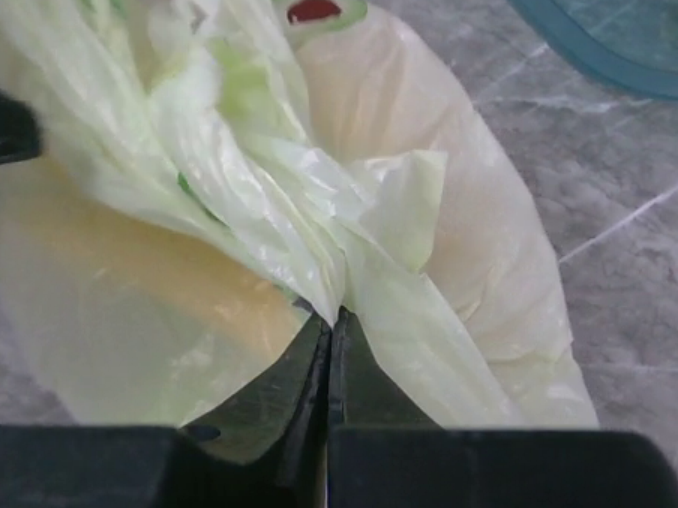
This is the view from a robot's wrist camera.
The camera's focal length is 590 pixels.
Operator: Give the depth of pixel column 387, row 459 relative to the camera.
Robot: 3.3 centimeters
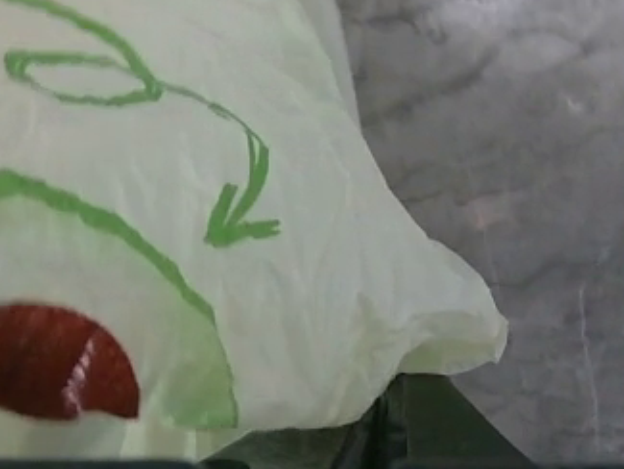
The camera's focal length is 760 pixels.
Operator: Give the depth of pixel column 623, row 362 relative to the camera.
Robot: 15.6 centimeters
